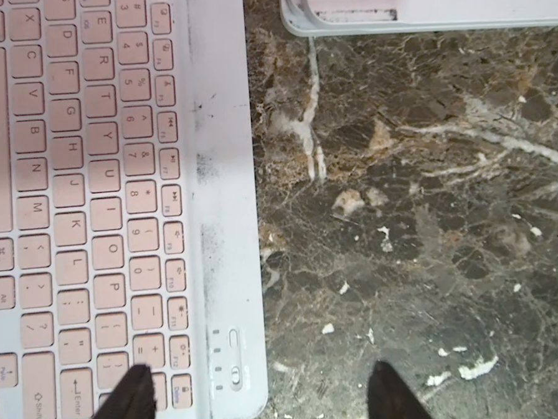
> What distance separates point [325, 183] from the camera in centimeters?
Seen from the camera, point [325, 183] lies at a depth of 21.4 centimeters.
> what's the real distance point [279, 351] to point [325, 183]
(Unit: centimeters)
The direct distance between point [279, 351] and point [325, 183] works out to 8.1 centimeters.
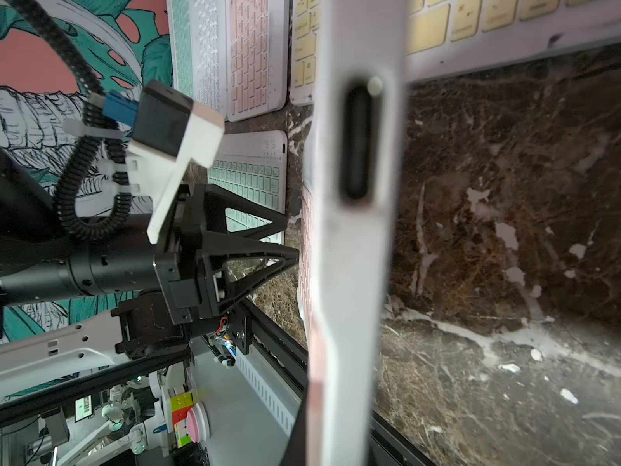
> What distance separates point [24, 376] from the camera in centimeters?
Seen from the camera, point [24, 376] lies at a depth of 31.6 centimeters.
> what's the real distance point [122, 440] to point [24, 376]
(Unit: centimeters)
The direct distance between point [122, 440] and point [24, 376] works out to 99.9 centimeters.
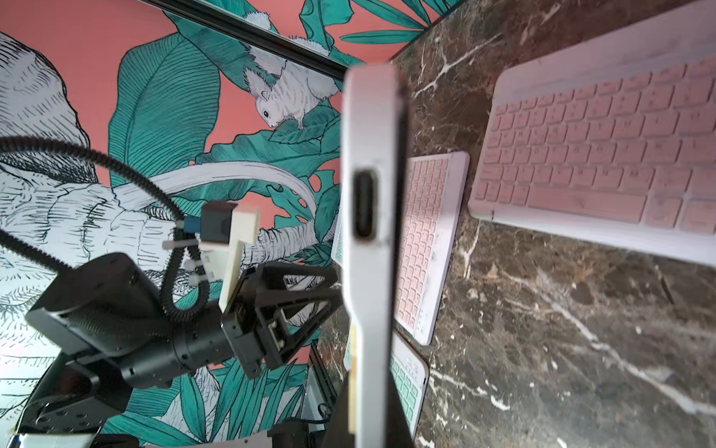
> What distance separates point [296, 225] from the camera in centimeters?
Seen from the camera, point [296, 225] lies at a depth of 76.2 centimeters.
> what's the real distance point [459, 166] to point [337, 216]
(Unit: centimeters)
The direct distance between point [459, 166] and point [337, 216] works out to 49.5 centimeters.
